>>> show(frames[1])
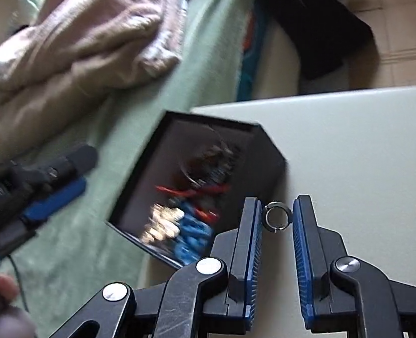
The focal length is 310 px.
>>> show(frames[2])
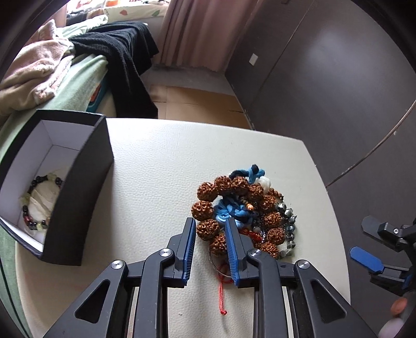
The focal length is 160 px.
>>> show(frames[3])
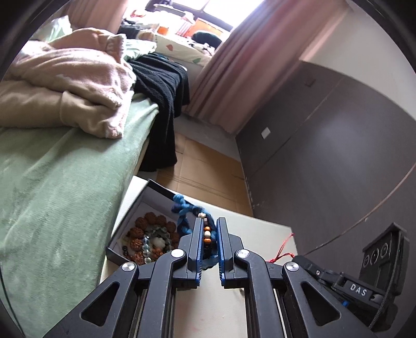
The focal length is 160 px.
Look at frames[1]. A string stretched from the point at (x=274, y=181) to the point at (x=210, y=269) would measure 7.2 inches.
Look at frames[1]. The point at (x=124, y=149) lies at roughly 15.5 inches from the camera.
